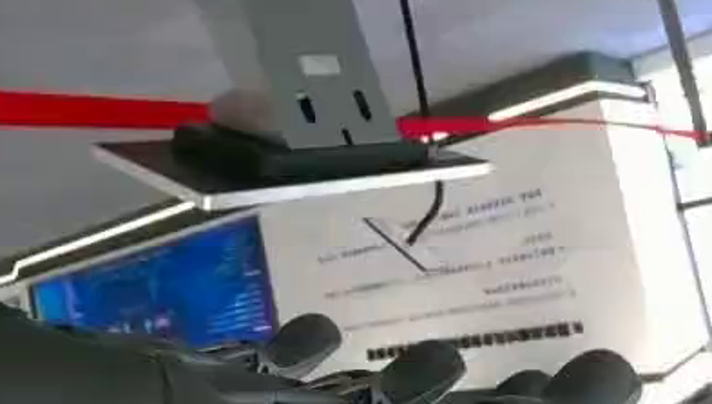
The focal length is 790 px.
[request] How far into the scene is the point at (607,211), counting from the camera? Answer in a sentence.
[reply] The estimated depth of the point at (607,211) from the camera is 5.07 metres.
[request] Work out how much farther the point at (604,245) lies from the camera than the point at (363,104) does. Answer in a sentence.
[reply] How much farther the point at (604,245) is than the point at (363,104) from the camera: 3.96 metres.
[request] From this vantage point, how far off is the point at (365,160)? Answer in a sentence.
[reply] Relative to the camera, the point at (365,160) sits at a depth of 1.07 metres.
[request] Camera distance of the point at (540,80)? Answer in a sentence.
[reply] The picture puts the point at (540,80) at a depth of 5.35 metres.
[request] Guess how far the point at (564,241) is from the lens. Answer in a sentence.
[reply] Judging by eye, the point at (564,241) is 5.24 metres from the camera.
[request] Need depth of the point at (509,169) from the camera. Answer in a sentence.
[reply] From where the picture was taken, the point at (509,169) is about 5.48 metres away.
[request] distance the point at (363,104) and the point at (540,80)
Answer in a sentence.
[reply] A string stretched from the point at (363,104) to the point at (540,80) would measure 4.47 metres.
